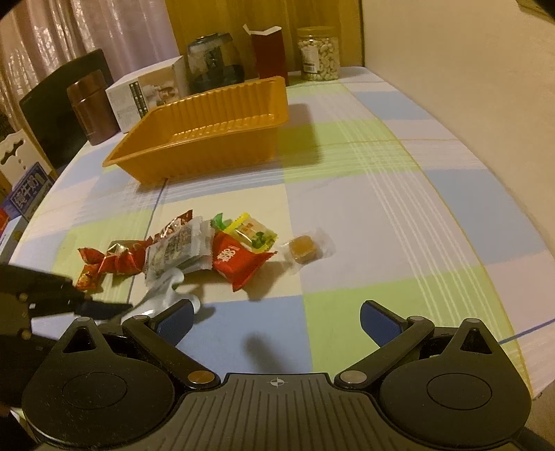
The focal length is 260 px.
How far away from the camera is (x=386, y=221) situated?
238 mm

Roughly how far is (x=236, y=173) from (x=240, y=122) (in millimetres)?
162

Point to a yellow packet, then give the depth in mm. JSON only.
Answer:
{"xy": [250, 232], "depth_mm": 236}

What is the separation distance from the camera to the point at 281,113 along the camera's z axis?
287 mm

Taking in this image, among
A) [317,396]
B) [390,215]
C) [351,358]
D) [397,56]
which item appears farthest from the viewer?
[397,56]

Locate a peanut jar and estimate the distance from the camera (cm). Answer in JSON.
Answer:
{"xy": [317, 54], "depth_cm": 47.3}

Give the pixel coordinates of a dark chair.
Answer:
(59, 115)

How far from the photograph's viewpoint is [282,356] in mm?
175

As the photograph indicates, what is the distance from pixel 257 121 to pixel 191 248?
1.011ft

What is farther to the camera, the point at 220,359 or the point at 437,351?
the point at 220,359

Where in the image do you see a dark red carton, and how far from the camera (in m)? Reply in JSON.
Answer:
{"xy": [269, 54], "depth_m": 0.460}

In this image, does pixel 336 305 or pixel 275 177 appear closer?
pixel 336 305

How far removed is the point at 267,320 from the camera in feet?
0.641

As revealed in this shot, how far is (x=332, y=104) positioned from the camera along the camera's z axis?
427 millimetres

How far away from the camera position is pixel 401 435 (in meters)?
0.036

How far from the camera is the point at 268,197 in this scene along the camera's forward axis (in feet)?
0.943

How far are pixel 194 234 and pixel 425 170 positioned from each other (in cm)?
27.7

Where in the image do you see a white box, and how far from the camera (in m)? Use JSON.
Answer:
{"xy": [146, 94], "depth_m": 0.469}

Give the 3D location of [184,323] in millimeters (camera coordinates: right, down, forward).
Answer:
(-42, 38, 111)

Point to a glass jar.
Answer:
[213, 61]

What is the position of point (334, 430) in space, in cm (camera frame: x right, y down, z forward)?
(1.1, 3.7, 4.0)

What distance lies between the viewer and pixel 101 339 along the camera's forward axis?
6.4 cm

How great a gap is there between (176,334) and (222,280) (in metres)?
0.123
